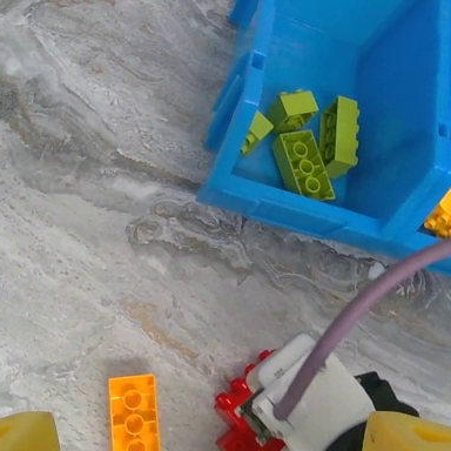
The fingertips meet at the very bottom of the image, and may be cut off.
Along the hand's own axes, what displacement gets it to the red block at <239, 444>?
0.021 m to the right; 0.182 m down; 0.168 m forward.
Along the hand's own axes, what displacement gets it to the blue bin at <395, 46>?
0.160 m to the right; 0.071 m up; 0.373 m forward.
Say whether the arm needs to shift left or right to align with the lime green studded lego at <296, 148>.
Right.
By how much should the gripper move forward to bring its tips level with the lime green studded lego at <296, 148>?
0.330 m.
